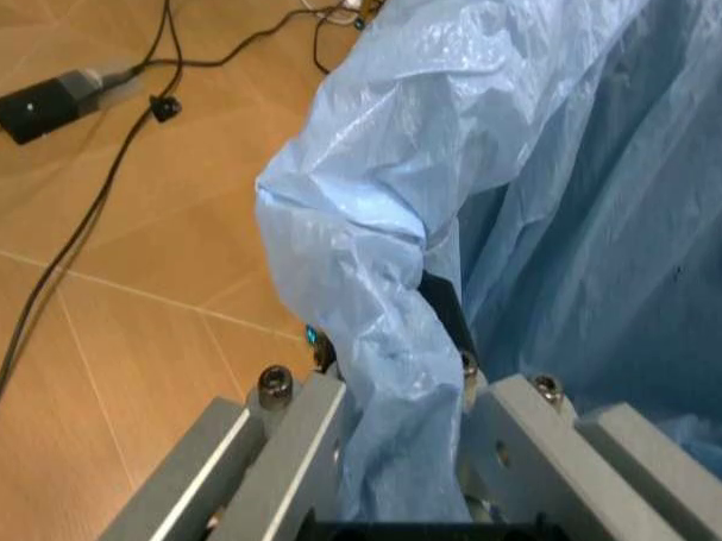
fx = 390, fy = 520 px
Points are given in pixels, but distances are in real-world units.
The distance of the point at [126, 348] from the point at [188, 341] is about 7.2 cm.
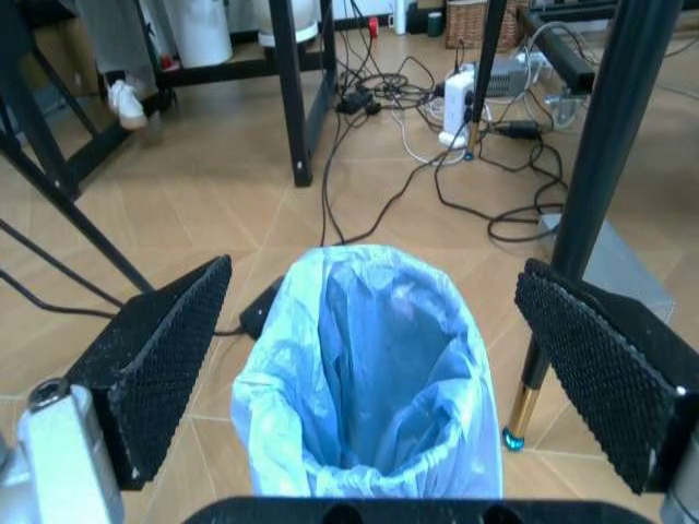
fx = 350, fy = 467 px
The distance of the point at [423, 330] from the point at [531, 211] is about 63.1 cm.
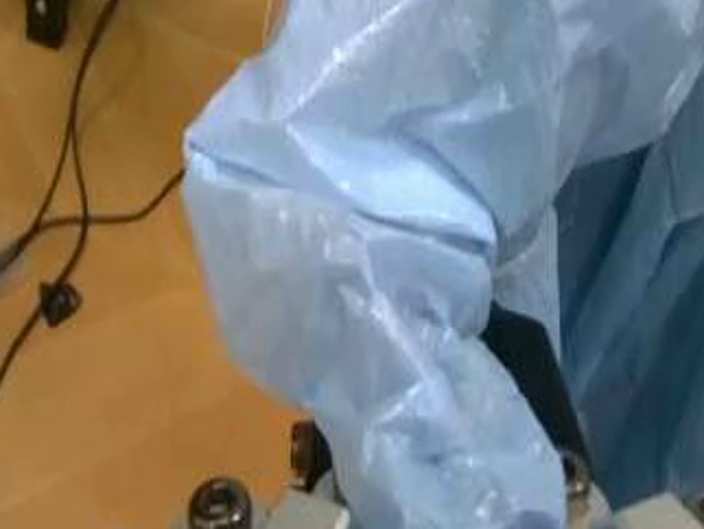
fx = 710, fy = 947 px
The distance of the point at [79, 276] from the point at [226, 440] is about 26.3 cm.
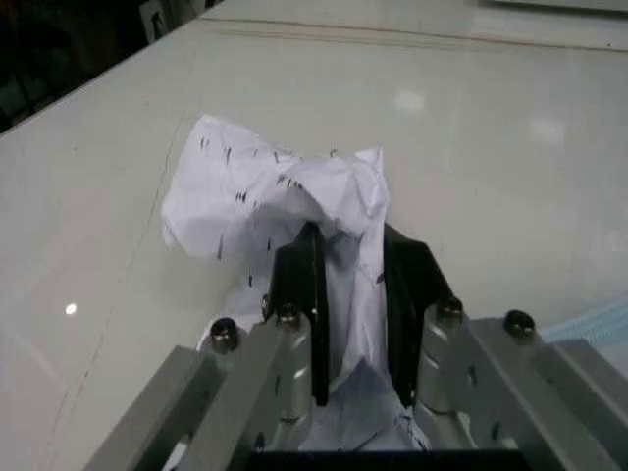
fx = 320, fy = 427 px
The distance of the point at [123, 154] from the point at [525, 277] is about 23.0 cm.
